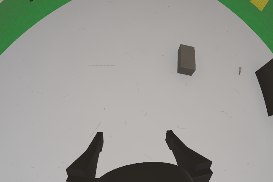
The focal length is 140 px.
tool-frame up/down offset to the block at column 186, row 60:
8 centimetres up
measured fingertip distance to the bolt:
23 centimetres
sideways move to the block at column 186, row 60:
8 centimetres to the right
